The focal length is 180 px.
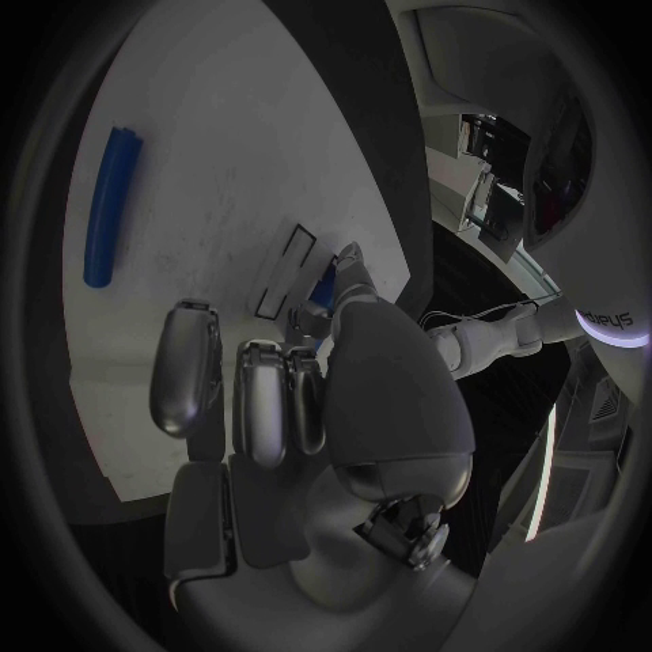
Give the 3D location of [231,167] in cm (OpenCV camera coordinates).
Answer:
(-4.8, -6.7, 7.6)

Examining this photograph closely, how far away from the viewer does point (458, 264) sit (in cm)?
101.7

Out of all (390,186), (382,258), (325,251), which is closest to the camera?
(325,251)

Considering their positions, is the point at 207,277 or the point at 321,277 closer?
the point at 207,277

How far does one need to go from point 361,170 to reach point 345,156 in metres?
0.023

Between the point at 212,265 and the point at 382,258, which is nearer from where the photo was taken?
the point at 212,265

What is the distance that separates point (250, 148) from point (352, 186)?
0.289 feet

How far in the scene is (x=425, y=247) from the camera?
0.324 m

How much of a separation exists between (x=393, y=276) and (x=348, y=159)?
18.5cm

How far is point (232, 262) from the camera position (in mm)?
105

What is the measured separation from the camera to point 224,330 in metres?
0.125

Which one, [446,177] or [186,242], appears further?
[446,177]

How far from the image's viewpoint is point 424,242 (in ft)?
1.004

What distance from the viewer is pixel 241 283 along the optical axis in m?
0.116

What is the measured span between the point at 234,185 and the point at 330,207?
76 millimetres

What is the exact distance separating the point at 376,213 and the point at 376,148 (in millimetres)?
55

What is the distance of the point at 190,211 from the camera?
7.3 cm

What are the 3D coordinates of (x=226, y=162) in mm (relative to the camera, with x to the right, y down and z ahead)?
(-50, -68, 72)

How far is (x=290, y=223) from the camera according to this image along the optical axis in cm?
11.8

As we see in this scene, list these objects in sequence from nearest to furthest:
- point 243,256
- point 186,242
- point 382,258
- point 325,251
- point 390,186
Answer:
point 186,242
point 243,256
point 325,251
point 390,186
point 382,258

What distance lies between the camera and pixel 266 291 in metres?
0.125

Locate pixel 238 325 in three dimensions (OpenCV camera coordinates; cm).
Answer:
(-6.4, 0.0, 13.1)

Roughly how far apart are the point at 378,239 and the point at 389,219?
0.080 ft
